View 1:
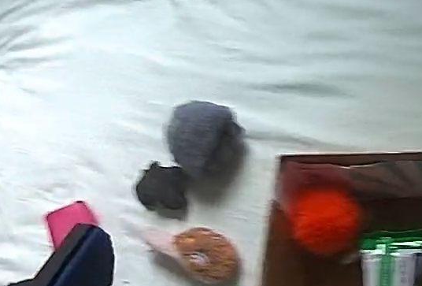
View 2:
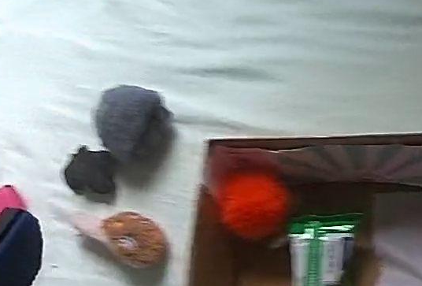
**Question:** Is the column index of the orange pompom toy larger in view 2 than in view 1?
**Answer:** no

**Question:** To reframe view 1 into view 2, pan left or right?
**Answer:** right

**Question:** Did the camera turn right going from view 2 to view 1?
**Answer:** no

